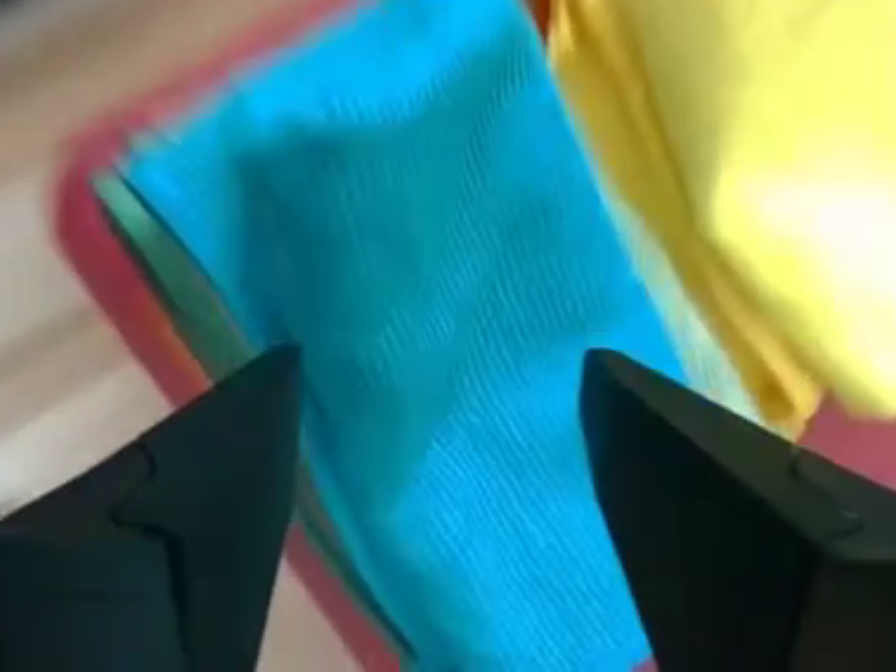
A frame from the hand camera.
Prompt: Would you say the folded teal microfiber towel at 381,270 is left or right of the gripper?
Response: left

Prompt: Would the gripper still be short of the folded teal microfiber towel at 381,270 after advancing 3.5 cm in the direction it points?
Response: yes

